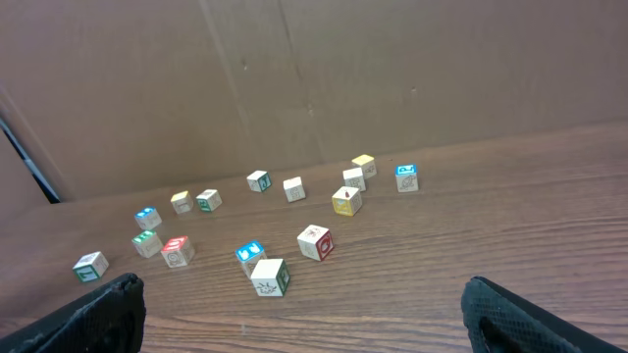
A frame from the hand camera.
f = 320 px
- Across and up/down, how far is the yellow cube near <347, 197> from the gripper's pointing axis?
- Shift 0.050 metres to the right and 0.144 metres down.
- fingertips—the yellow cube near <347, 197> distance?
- 0.359 metres away.
